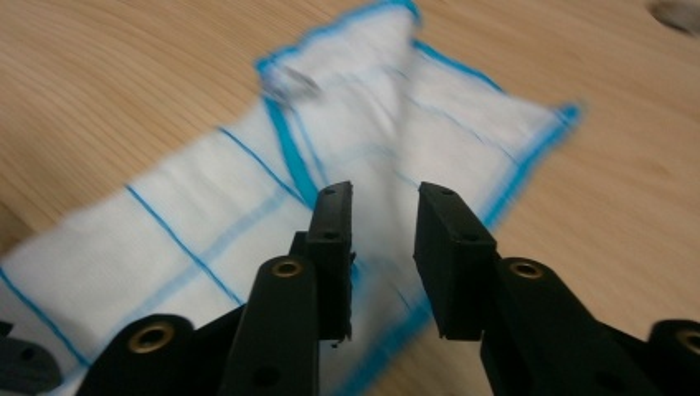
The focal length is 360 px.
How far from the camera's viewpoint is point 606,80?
21.7 centimetres

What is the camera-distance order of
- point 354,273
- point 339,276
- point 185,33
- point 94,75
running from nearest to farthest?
point 339,276 < point 354,273 < point 94,75 < point 185,33

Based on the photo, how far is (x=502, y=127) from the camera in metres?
0.192

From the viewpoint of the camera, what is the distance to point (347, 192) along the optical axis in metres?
0.100

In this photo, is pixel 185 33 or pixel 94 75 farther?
pixel 185 33

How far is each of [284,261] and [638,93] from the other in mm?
243

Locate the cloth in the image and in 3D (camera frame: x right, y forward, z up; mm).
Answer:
(248, 190), at (-46, 166, 4)

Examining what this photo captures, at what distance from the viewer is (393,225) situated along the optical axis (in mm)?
160

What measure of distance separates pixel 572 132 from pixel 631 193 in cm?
4.2

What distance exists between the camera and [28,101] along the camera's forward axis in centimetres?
19.0

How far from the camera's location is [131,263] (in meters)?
0.146

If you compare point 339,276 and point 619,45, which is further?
point 619,45

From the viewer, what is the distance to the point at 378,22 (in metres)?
0.228

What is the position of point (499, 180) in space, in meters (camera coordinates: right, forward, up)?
(0.073, 0.174, 0.009)

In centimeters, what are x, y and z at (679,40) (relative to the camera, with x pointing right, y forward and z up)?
(22.4, 24.2, 10.8)

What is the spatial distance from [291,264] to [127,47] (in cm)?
21.8

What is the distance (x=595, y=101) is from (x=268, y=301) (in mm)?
227

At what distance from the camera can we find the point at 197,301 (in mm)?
139
